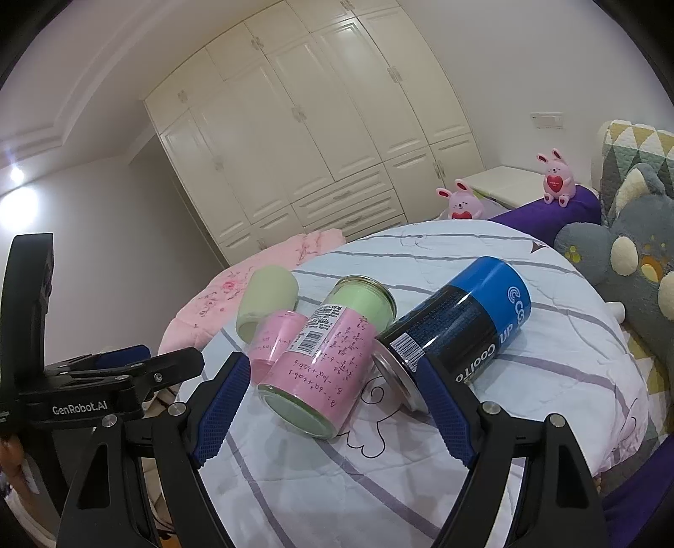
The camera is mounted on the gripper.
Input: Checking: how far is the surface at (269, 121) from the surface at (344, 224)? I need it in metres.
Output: About 1.05 meters apart.
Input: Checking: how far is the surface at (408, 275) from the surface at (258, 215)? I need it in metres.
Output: About 1.99 meters apart.
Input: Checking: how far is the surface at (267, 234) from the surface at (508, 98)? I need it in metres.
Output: About 2.06 meters apart.
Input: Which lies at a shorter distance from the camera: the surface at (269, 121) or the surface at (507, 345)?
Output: It's the surface at (507, 345).
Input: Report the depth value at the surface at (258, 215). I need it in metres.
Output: Roughly 2.07 meters.
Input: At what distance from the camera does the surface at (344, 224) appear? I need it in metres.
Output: I'd estimate 2.05 meters.
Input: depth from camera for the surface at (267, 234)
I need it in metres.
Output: It's about 2.14 meters away.
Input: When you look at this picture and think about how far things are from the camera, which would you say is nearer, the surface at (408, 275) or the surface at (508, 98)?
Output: The surface at (408, 275) is closer.
